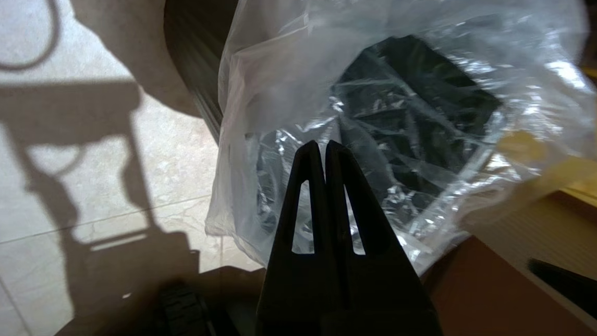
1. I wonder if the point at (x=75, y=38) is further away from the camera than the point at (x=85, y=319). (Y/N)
N
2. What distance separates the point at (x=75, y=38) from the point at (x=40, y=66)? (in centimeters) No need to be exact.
5 cm
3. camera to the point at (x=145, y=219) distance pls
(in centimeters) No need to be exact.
51 cm
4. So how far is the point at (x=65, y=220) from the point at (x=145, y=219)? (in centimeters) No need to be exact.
10 cm
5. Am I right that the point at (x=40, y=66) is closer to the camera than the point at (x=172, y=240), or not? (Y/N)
Y
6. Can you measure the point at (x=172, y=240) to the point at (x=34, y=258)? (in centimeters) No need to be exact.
18 cm
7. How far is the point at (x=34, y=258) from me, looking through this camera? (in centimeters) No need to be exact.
45 cm
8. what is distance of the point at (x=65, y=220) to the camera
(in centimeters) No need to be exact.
44 cm
